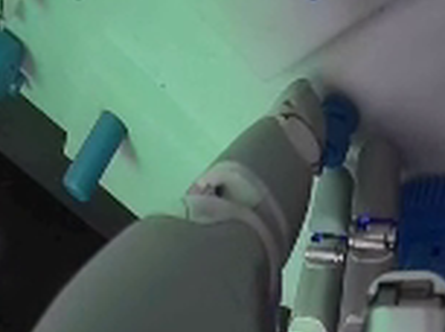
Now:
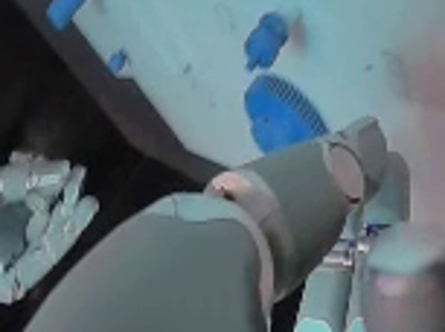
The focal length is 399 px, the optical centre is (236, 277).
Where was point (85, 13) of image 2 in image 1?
[115, 170]
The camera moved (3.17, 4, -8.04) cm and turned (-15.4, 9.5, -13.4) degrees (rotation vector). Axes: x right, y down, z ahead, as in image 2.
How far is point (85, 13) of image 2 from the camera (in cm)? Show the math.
In image 1: (115, 170)
Lens distortion: too large to triangulate
Estimated depth ≈ 31.2 cm
